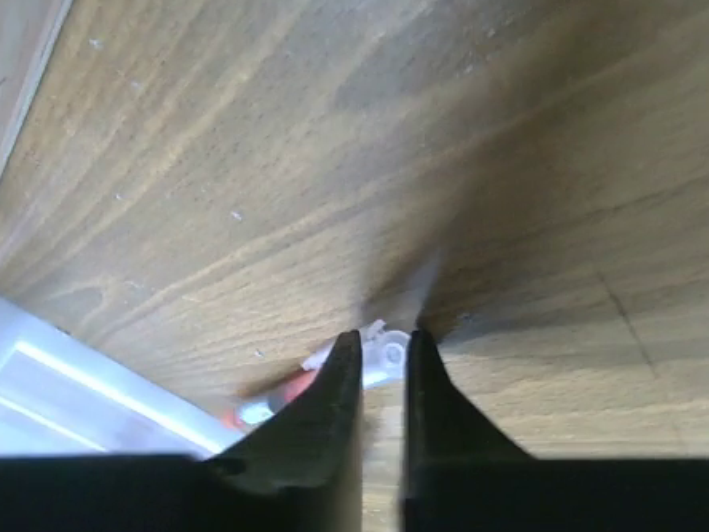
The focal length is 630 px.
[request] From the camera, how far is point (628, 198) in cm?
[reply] 8.6 cm
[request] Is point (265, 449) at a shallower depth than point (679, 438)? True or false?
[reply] True
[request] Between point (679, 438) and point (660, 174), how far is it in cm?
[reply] 8.8 cm
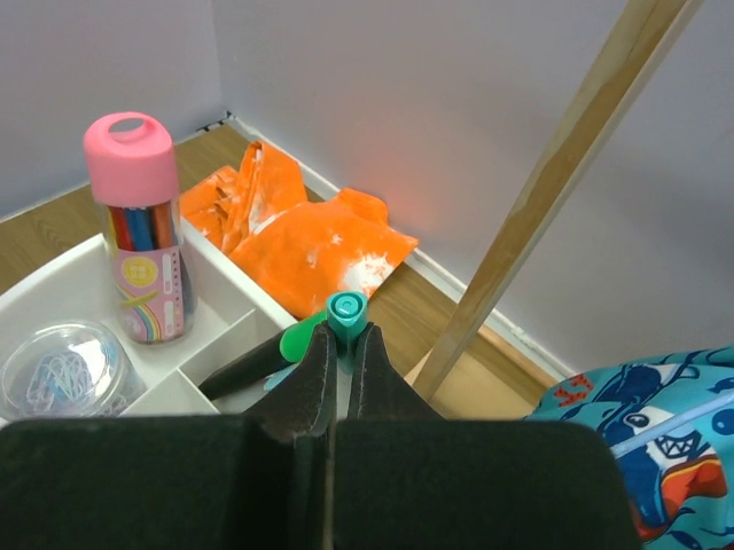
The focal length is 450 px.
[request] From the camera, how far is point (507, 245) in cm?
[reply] 24.9 cm
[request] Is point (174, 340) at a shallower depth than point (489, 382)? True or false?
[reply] True
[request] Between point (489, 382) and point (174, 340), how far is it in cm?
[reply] 36.8 cm
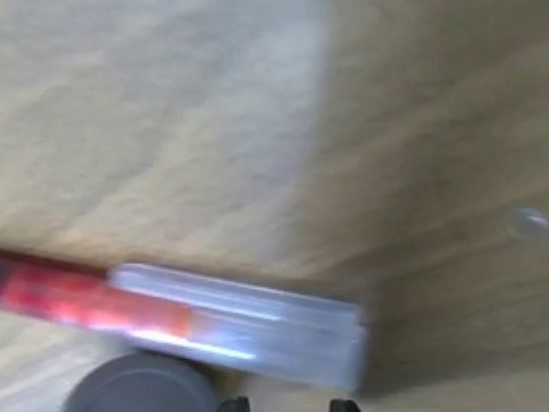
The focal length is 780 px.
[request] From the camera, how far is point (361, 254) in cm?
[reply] 11.6 cm
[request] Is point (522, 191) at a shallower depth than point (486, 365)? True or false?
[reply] True
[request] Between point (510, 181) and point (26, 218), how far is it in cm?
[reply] 8.4 cm
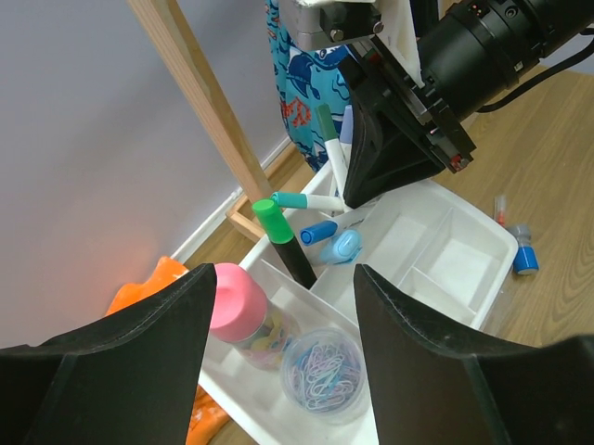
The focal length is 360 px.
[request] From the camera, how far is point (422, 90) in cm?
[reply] 19.3 cm
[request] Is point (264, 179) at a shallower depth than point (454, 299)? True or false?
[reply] False
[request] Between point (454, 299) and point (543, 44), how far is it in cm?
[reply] 17.3 cm
